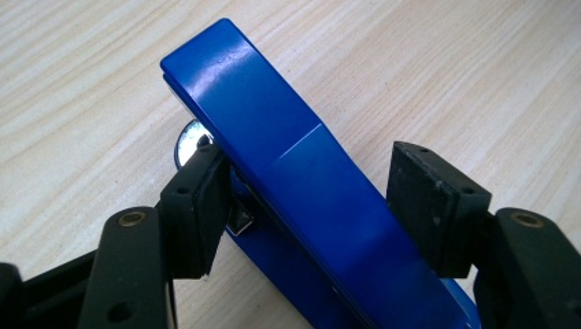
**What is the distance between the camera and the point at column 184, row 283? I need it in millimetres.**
117 mm

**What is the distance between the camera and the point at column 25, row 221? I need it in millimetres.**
122 mm

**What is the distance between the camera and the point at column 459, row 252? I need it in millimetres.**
69 mm

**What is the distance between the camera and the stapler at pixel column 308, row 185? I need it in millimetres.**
77 mm

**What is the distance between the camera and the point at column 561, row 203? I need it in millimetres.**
131 mm

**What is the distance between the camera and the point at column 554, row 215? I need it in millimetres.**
129 mm

